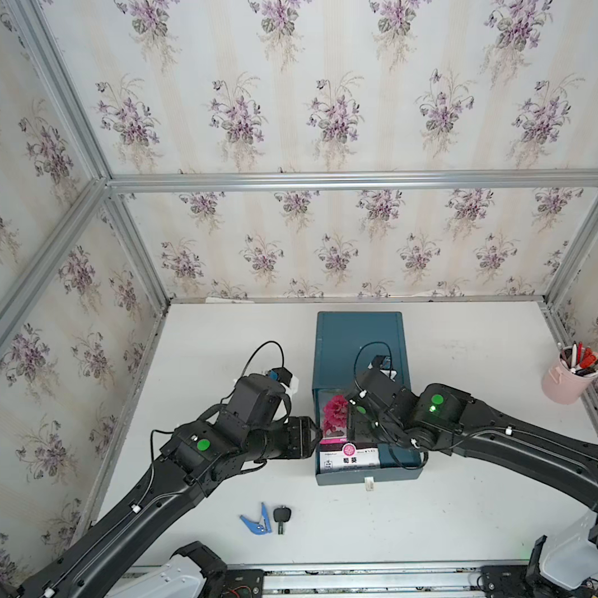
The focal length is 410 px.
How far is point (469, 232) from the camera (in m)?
1.112
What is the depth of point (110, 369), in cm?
100.3
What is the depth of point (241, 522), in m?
0.813
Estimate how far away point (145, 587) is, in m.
0.547
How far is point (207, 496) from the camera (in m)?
0.508
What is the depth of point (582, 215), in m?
1.058
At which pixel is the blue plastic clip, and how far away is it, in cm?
(263, 527), 80.1 cm
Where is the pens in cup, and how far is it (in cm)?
(581, 361), 96.5 cm
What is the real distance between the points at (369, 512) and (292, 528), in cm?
15.8
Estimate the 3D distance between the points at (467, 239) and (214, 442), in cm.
89.1
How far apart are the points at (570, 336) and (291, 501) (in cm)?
91.3
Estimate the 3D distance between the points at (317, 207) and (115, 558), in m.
0.858
